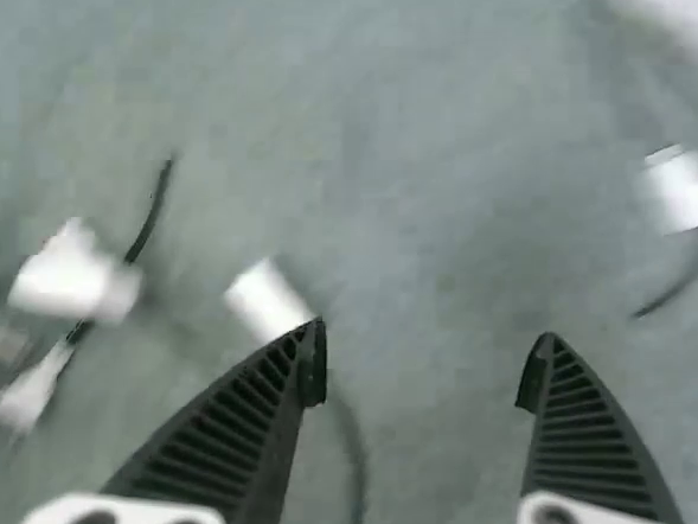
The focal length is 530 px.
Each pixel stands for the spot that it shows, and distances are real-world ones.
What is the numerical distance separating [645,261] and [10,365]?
39.4 centimetres

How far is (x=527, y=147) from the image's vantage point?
359 mm

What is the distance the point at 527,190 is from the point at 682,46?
0.598 ft

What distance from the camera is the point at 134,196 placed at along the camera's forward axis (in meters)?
0.31

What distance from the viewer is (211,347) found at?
305 millimetres

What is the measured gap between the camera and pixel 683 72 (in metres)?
0.39

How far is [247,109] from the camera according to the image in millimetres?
326

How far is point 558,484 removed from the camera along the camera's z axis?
0.08 meters

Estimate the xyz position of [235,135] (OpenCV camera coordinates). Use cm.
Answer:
(-6.8, -7.6, 32.2)

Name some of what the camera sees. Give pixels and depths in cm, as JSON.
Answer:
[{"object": "socket block", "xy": [267, 301], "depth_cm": 28.6}, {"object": "white plug", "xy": [70, 276], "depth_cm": 26.0}]

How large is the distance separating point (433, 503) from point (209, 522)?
11.00 inches

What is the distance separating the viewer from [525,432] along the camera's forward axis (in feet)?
1.10

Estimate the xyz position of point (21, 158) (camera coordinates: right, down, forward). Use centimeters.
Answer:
(-17.8, -5.7, 29.9)

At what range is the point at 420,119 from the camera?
0.35 meters

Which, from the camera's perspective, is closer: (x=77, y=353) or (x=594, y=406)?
(x=594, y=406)

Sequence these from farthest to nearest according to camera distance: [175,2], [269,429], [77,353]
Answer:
[175,2] > [77,353] > [269,429]

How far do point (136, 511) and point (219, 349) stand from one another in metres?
0.24
